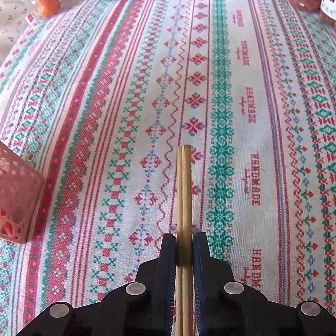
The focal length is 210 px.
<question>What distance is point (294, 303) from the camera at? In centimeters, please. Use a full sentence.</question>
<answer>In camera coordinates, point (294, 303) has a depth of 13 centimeters.</answer>
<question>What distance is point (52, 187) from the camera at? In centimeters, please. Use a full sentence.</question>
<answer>In camera coordinates, point (52, 187) has a depth of 21 centimeters.</answer>
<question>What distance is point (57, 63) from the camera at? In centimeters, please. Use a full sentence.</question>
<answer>In camera coordinates, point (57, 63) has a depth of 28 centimeters.</answer>
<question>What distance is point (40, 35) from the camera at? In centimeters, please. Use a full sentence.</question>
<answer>In camera coordinates, point (40, 35) has a depth of 34 centimeters.</answer>
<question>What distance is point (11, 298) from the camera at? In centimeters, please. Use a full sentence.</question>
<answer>In camera coordinates, point (11, 298) has a depth of 17 centimeters.</answer>
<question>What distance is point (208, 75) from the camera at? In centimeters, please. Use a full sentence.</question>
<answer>In camera coordinates, point (208, 75) has a depth of 23 centimeters.</answer>
